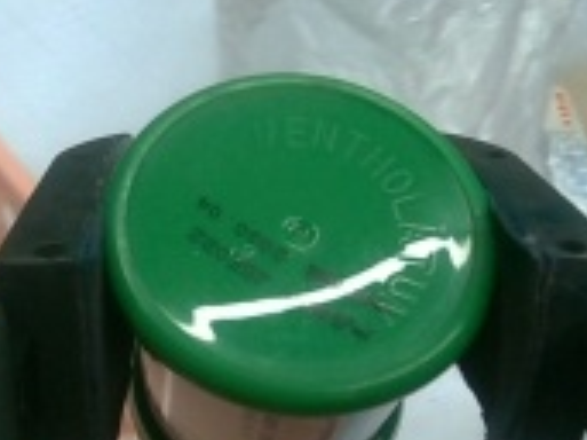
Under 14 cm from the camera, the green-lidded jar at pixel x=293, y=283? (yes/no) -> Yes.
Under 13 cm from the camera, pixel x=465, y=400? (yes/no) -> No.
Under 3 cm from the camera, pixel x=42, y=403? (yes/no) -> No.
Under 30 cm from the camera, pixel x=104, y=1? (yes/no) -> No.
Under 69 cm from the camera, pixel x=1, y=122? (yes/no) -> Yes.
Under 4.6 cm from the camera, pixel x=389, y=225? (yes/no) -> No.
